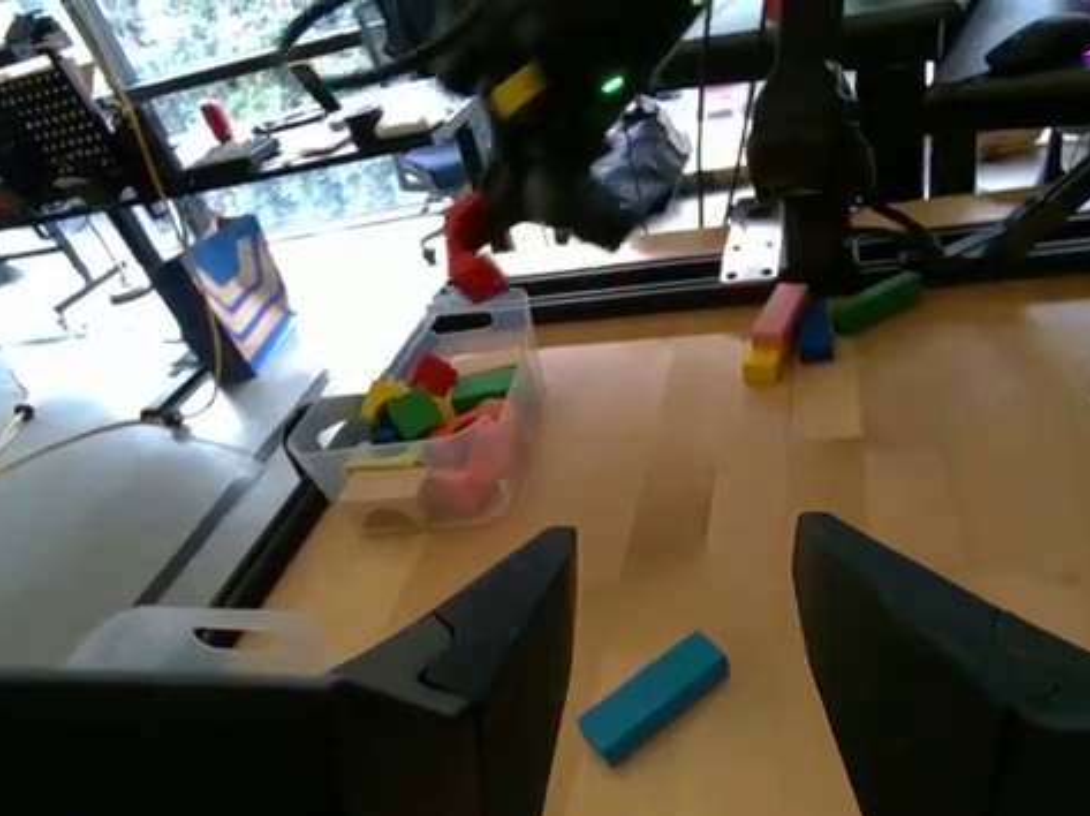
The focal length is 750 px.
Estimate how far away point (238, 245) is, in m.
2.848
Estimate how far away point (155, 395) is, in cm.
283.2
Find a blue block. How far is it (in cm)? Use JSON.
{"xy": [655, 694], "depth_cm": 35.6}
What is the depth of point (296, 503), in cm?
54.5
